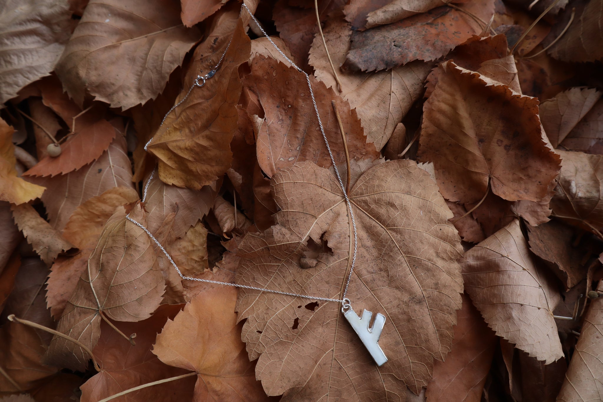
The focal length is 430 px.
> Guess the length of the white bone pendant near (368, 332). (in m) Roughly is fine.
0.03 meters or so.
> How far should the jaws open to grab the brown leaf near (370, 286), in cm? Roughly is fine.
11 centimeters wide.
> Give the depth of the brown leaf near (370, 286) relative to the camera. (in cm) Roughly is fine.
It's 21 centimeters away.
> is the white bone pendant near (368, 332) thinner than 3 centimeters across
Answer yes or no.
yes
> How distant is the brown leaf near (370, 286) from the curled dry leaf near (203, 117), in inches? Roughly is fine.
Estimated: 5 inches.
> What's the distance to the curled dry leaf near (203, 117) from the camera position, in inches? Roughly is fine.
It's roughly 9 inches from the lens.
